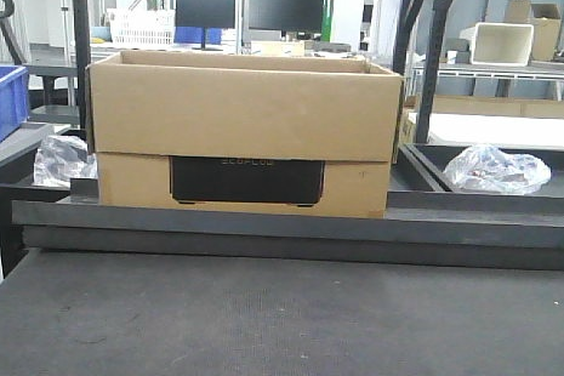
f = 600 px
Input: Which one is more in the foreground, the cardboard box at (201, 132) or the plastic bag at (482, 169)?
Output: I'd say the cardboard box.
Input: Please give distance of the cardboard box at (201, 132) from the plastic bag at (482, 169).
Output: Somewhere around 105.1 centimetres.
